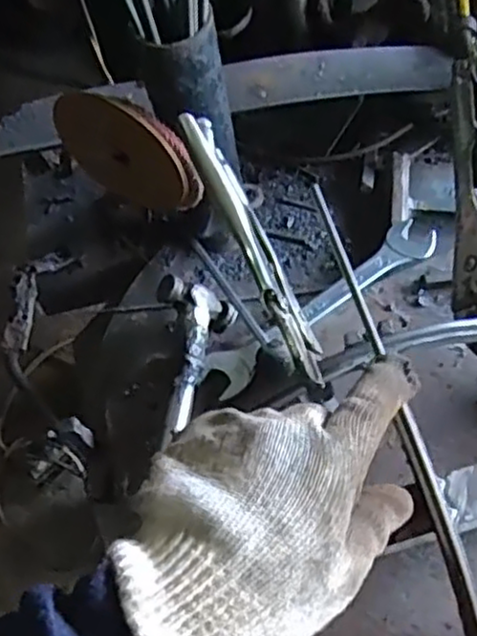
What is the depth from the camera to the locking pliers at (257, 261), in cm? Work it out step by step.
Edge pixels: (187, 112), (322, 387)
Real size parallel to the image plane ≈ 17.3 cm
Apparent size = sqrt((322 - 187)^2 + (387 - 112)^2) = 306 px
Focal length ≈ 720 px
Distance = focal length * real size / apparent size = 720 * 17.3 / 306 = 40.7 cm
